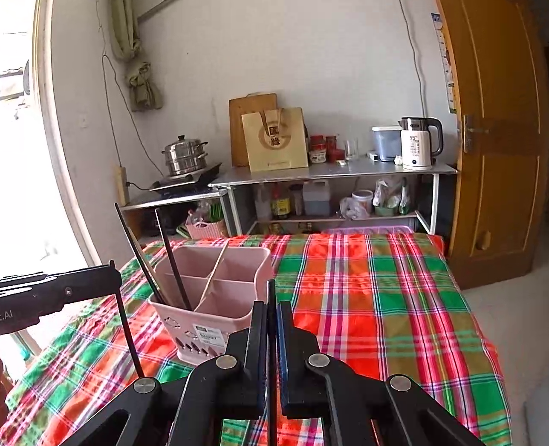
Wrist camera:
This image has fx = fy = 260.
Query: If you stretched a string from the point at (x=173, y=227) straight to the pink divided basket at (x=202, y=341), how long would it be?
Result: 1340 mm
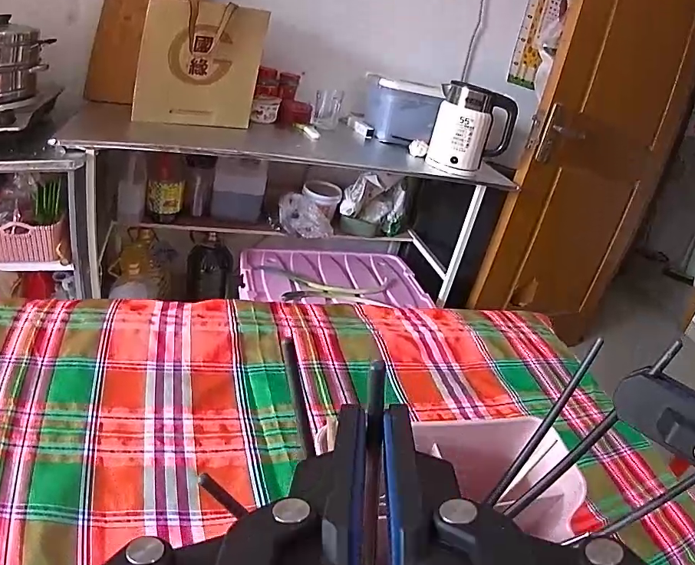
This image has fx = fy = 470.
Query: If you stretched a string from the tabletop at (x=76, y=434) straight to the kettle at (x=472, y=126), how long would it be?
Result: 1103 mm
